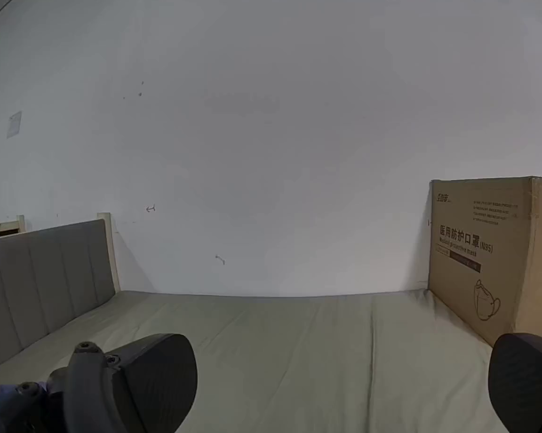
the spot at pixel (237, 309) distance to camera:
101.9 cm.
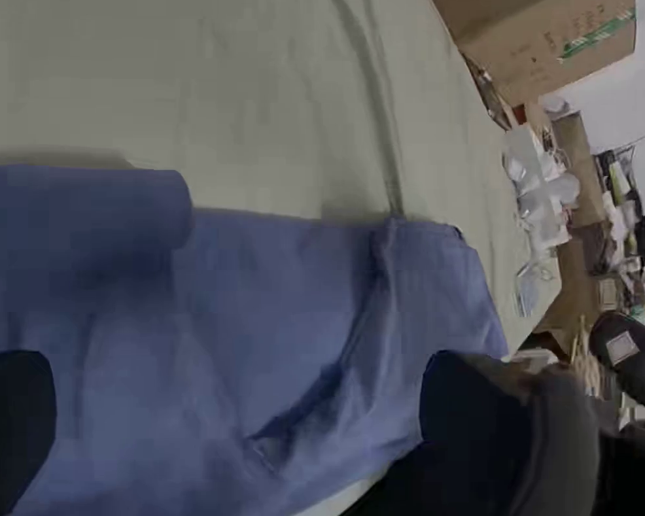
the spot at pixel (376, 244) distance to camera:
24.5 cm.
